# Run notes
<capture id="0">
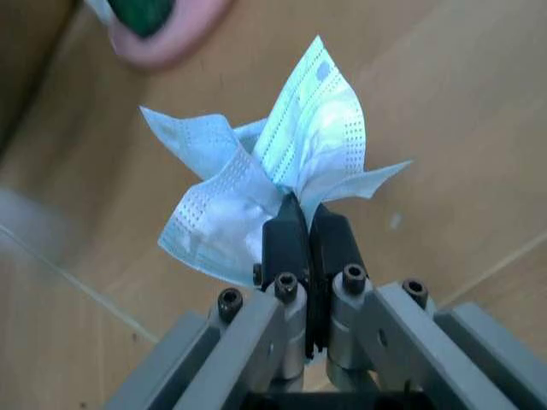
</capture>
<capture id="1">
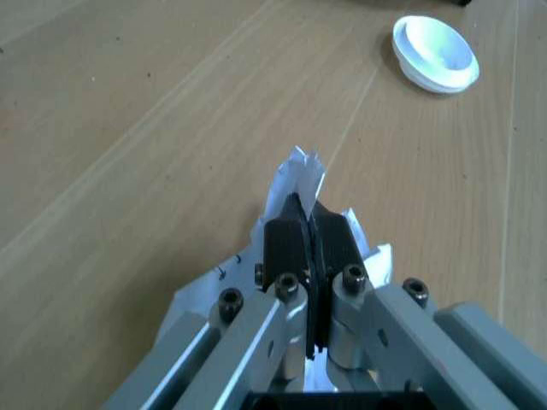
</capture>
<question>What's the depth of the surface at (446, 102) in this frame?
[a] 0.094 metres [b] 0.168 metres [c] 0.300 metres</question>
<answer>[c]</answer>
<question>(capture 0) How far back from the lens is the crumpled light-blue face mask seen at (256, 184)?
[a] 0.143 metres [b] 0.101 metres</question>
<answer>[a]</answer>
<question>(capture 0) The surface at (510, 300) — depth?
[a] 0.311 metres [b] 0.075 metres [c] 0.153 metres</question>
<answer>[c]</answer>
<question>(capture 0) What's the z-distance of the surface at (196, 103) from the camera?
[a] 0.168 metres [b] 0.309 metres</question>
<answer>[b]</answer>
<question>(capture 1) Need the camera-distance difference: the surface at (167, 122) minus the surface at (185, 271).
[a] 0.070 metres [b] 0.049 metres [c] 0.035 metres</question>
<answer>[b]</answer>
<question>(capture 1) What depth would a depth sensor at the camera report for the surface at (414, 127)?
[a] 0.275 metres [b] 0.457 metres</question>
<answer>[a]</answer>
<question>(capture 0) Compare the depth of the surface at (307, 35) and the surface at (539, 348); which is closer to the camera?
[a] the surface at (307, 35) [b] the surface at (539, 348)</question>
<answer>[b]</answer>
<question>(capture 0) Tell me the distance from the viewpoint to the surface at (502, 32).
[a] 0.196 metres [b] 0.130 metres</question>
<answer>[a]</answer>
